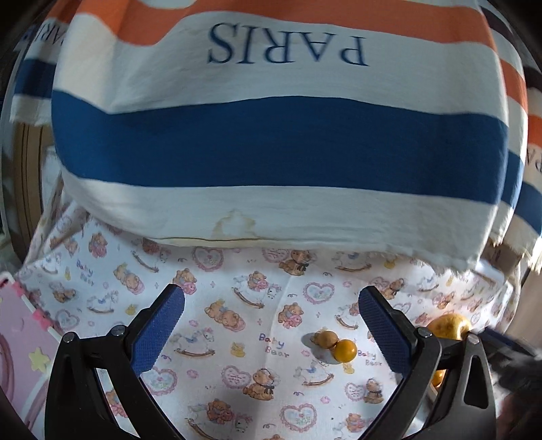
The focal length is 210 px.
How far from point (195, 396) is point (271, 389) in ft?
0.23

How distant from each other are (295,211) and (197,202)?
0.220ft

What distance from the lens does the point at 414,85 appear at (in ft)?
0.33

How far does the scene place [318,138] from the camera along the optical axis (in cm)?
12.6

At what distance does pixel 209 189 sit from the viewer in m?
0.14

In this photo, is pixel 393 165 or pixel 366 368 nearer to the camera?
pixel 393 165

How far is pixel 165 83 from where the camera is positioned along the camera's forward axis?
11.2 centimetres

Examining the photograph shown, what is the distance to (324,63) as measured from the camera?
0.372ft

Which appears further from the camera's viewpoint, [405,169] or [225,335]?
[225,335]

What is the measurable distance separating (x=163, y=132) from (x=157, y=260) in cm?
15.1

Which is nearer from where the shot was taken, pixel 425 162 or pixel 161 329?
pixel 161 329

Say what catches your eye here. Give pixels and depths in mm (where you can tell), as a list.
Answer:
- pink foam mat (20,338)
- brownish small fruit (324,338): 216 mm
- teddy-bear print cloth (237,338): 201 mm

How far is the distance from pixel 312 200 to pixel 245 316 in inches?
6.44

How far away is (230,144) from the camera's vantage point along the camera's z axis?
0.13 m

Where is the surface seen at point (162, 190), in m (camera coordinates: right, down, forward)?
(-0.077, -0.026, 0.133)

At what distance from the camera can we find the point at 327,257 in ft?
0.68

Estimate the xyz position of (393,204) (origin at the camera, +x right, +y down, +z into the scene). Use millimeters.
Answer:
(85, -15, 126)

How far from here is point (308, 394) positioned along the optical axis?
6.01 inches
